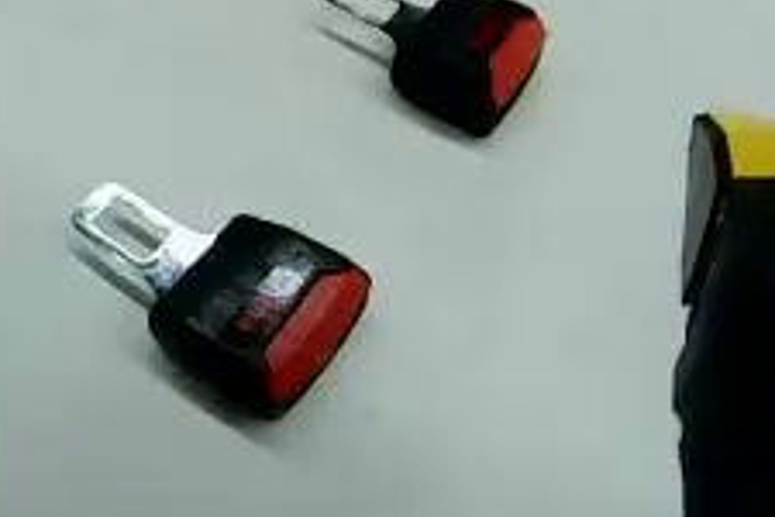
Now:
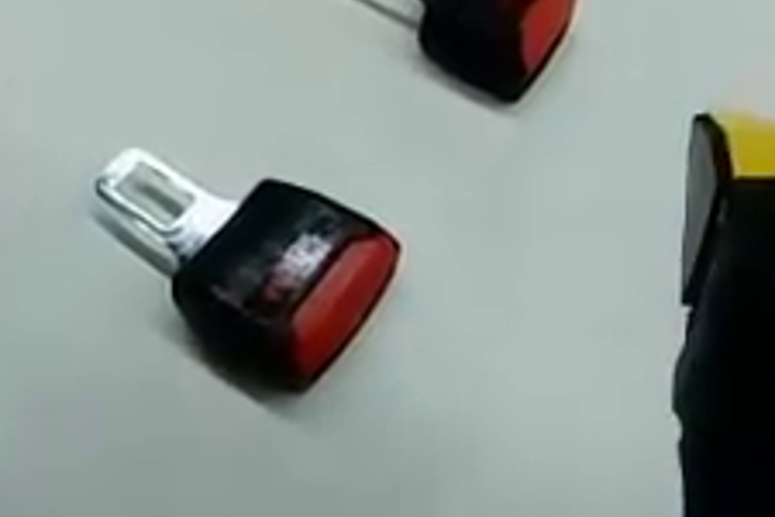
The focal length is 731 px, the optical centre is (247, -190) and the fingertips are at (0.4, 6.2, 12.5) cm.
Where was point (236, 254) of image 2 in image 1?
[211, 287]
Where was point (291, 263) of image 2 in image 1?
[264, 296]
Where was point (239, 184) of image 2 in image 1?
[213, 218]
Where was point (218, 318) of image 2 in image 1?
[194, 349]
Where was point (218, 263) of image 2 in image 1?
[194, 295]
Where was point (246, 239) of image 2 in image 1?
[220, 272]
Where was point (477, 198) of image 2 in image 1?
[448, 232]
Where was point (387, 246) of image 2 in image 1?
[358, 279]
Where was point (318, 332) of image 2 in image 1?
[291, 363]
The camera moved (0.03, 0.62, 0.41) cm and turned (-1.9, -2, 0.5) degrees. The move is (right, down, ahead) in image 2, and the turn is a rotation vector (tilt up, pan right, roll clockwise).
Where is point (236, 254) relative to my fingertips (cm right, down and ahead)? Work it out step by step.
Match in image 1: (211, 287)
Lens distortion: too large to triangulate
Estimated depth ≈ 16.3 cm
Right of the camera ≈ -0.3 cm
Down from the camera ≈ 11.5 cm
From the fingertips = (right, down, depth) − fingertips = (-0.3, 11.5, 16.3) − (0.4, 6.2, 12.5) = (-0.7, 5.3, 3.8) cm
Between the fingers? no
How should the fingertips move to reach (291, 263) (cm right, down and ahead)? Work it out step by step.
Match in image 1: (264, 296)
Lens distortion: too large to triangulate
Estimated depth ≈ 15.9 cm
Right of the camera ≈ 1.1 cm
Down from the camera ≈ 11.5 cm
From the fingertips = (right, down, depth) − fingertips = (1.1, 11.5, 15.9) − (0.4, 6.2, 12.5) = (0.7, 5.3, 3.4) cm
Between the fingers? no
